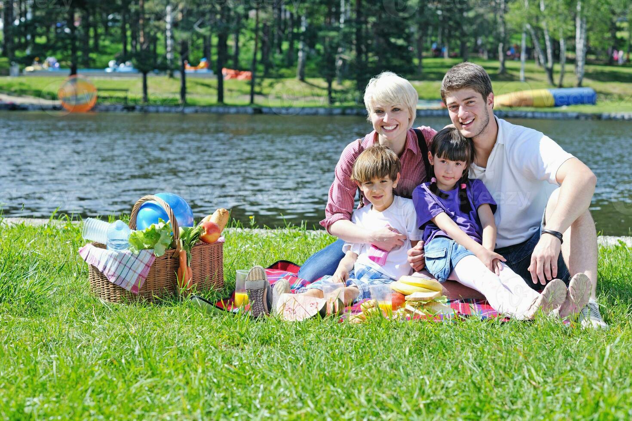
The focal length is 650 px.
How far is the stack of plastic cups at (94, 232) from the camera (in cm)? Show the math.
Edges: (82, 227), (107, 233)
Physical size ≈ 18.1 cm
Size in pixels = √((107 − 82)² + (233 − 227)²) = 26 px
Depth = focal length × physical size / size in pixels = 650 × 18.1 / 26 = 452.5 cm
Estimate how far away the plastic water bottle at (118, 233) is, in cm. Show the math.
Edges: (118, 220), (118, 250)
Physical size ≈ 21.1 cm
Size in pixels = 250 − 220 = 30 px
Depth = focal length × physical size / size in pixels = 650 × 21.1 / 30 = 457.2 cm
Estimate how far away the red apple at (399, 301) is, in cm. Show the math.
Edges: (393, 290), (393, 310)
Physical size ≈ 12.9 cm
Size in pixels = 310 − 290 = 20 px
Depth = focal length × physical size / size in pixels = 650 × 12.9 / 20 = 419.2 cm
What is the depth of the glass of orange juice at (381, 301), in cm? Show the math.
Edges: (384, 284), (384, 315)
Physical size ≈ 20.4 cm
Size in pixels = 315 − 284 = 31 px
Depth = focal length × physical size / size in pixels = 650 × 20.4 / 31 = 427.7 cm
